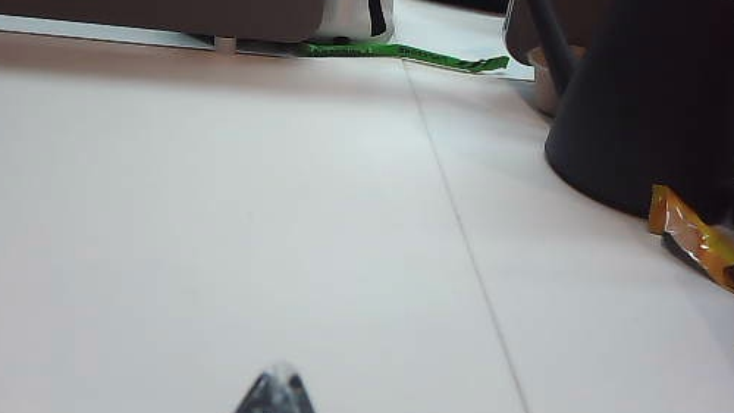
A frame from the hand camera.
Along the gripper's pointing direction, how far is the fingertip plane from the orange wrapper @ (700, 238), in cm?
About 28.7 centimetres, forward only.

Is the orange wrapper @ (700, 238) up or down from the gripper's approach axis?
Move down.

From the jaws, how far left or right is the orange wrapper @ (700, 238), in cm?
24.6 centimetres to the right, more or less.

